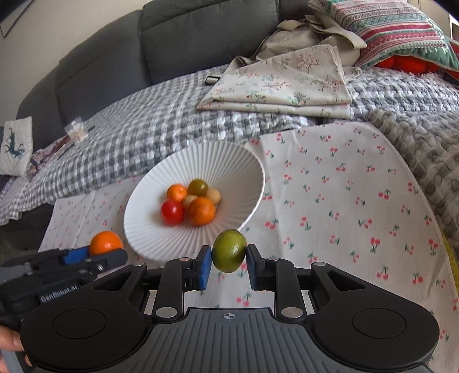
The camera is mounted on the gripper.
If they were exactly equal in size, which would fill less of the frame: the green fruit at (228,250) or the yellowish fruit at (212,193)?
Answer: The yellowish fruit
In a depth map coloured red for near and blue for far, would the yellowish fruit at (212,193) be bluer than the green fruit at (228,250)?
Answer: Yes
